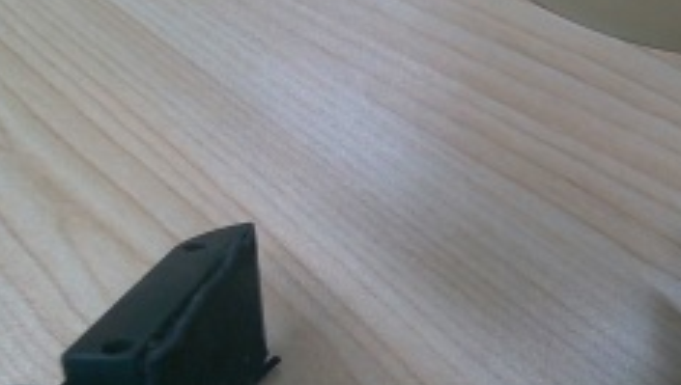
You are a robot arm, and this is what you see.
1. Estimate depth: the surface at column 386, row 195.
11.9 centimetres.
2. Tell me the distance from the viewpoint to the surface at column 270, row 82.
13.7 centimetres.
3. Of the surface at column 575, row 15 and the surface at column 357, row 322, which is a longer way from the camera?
The surface at column 575, row 15.
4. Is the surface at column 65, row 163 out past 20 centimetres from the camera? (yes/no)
No.
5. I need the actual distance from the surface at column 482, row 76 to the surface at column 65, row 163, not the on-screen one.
8.5 centimetres.
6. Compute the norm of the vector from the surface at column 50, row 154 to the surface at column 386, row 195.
6.7 centimetres.
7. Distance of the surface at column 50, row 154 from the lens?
13.3 centimetres.
